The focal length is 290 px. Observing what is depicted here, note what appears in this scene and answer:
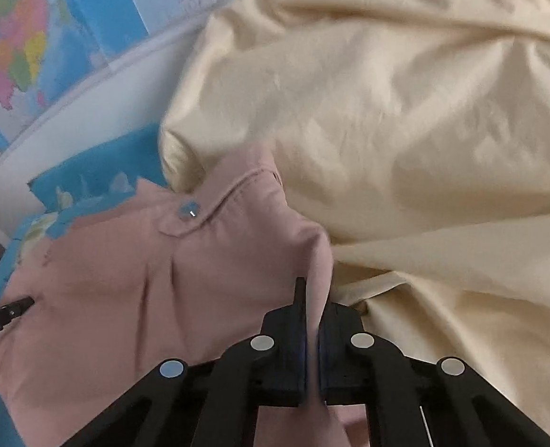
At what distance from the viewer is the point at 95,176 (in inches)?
19.24

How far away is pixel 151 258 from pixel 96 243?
5.5cm

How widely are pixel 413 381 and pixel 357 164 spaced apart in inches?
5.33

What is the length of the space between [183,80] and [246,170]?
15.5cm

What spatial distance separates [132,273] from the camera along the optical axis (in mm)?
181

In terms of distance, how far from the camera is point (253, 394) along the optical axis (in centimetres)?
6.5

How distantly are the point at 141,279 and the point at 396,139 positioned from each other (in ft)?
0.61

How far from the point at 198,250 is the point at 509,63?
0.22 m

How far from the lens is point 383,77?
0.16 m

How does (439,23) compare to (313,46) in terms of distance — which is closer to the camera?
(439,23)

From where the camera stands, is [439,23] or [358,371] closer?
[358,371]

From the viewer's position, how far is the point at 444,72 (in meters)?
0.14

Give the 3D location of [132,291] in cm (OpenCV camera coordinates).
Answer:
(-9.8, 4.6, 17.7)

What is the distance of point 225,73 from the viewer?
21.5cm

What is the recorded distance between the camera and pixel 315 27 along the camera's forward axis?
17.3cm

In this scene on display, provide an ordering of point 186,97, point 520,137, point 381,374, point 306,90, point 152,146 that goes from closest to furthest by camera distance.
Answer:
point 381,374
point 520,137
point 306,90
point 186,97
point 152,146

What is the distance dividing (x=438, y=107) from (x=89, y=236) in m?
0.26

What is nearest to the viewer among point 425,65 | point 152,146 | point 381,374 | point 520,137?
point 381,374

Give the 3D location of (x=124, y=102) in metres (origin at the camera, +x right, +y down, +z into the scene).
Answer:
(-0.237, -0.181, 0.378)

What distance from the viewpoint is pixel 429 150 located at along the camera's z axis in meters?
0.15

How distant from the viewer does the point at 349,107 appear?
172 mm

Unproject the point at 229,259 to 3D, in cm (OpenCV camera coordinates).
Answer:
(-2.4, 1.9, 15.2)

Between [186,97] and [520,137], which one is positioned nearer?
[520,137]
